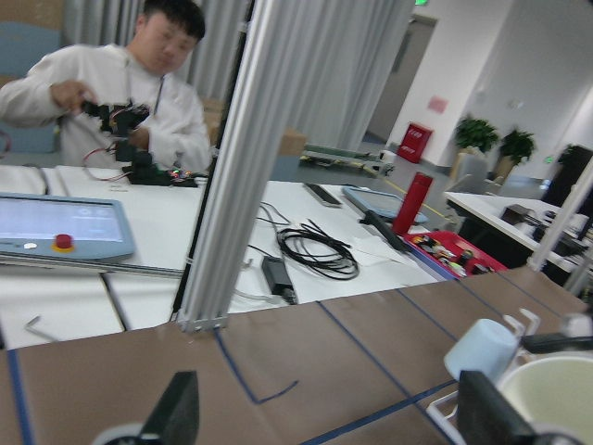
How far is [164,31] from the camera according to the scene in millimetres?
1349

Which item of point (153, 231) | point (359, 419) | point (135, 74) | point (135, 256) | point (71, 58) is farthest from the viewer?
point (135, 74)

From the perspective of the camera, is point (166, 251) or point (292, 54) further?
point (166, 251)

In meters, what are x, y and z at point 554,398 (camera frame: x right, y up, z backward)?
(0.187, -0.127, -0.312)

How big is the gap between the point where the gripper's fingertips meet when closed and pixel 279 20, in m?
0.384

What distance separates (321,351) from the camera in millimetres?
681

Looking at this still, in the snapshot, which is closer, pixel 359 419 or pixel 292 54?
pixel 292 54

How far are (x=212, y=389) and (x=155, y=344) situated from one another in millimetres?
101

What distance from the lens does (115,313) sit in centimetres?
70.3

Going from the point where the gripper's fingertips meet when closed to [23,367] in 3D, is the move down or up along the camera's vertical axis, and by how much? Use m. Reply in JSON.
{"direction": "down", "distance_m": 0.103}

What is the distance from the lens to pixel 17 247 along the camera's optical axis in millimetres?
711

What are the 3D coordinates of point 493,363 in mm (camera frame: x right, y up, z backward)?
(261, -187, -577)

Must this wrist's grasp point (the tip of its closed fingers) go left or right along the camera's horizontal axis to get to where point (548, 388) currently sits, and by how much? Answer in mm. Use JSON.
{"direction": "right", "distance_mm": 174}

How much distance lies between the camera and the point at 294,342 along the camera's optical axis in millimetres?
678

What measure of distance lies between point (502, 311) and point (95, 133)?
1218mm

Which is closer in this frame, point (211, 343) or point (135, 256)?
point (211, 343)

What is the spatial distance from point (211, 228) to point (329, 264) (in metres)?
0.602

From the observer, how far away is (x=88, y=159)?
1.226 m

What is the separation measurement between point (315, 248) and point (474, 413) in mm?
1023

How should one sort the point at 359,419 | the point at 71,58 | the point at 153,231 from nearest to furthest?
the point at 359,419
the point at 153,231
the point at 71,58

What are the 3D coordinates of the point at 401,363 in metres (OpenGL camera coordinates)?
(0.173, -0.236, -0.725)

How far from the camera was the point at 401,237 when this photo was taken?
139.7 centimetres

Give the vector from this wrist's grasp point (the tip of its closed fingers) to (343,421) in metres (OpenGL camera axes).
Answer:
(0.047, -0.205, -0.412)

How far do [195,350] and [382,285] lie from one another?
2.087 ft

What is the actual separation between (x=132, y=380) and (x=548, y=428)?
0.436 m

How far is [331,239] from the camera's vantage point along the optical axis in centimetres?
121.2

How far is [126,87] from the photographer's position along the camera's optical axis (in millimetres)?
1403
